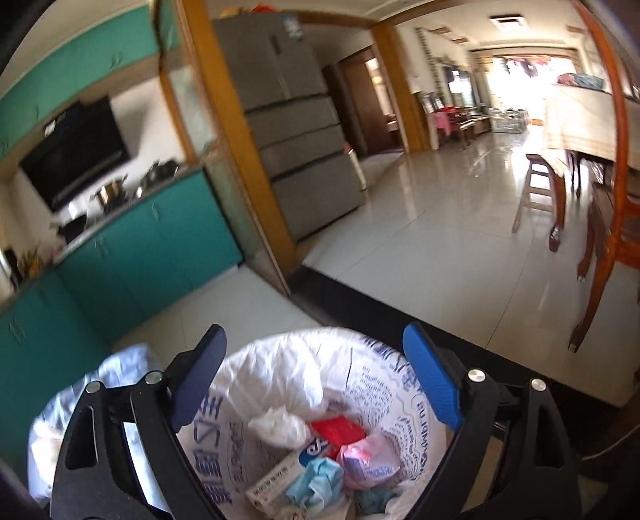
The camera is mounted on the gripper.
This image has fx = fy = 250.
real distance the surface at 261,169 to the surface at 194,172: 54 centimetres
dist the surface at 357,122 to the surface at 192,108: 341 centimetres
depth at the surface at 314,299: 113 centimetres
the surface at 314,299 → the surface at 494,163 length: 258 centimetres
